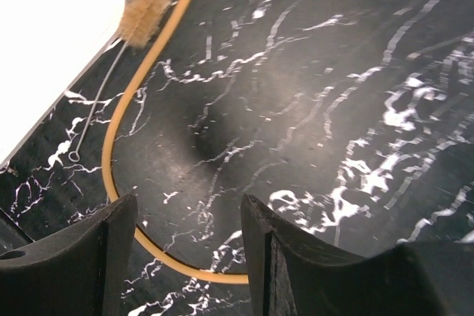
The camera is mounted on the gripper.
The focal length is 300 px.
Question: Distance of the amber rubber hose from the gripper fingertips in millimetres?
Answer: roughly 154mm

